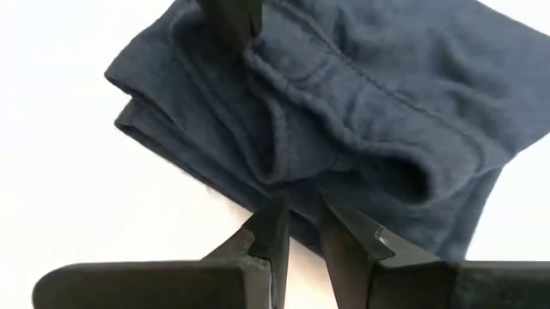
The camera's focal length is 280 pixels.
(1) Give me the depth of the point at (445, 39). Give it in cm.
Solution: I'd say 12.7 cm.
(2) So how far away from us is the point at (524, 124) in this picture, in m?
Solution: About 0.114 m.
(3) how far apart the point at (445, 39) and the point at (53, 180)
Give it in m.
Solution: The distance is about 0.202 m.
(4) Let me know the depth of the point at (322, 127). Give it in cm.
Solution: 11.1 cm from the camera.
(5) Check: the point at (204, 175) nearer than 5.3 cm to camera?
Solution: No.
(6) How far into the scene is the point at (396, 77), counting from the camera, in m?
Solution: About 0.120 m from the camera.
